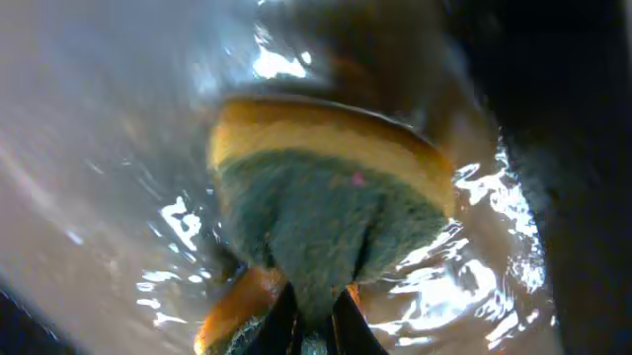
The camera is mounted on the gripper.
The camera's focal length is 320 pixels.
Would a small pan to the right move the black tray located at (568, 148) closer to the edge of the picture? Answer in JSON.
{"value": "no"}
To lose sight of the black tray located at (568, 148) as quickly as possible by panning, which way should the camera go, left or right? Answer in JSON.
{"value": "left"}
